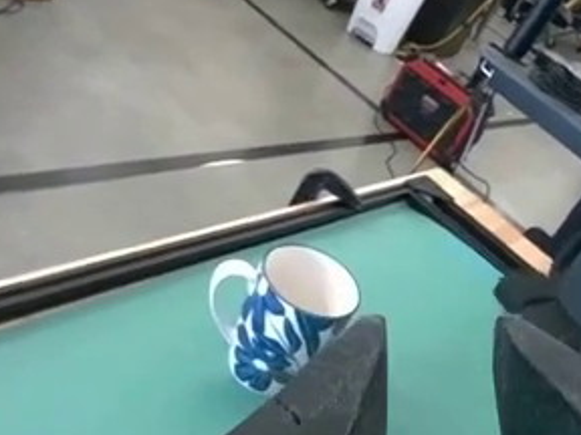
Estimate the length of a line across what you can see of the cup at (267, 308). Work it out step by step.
Physical span ≈ 10.8 cm
Edge pixels: (228, 346), (324, 254)
Span in the image = sqrt((324 - 228)^2 + (346 - 254)^2) = 133 px
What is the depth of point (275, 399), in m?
0.075
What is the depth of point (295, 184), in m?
2.519
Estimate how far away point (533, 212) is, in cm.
306.7
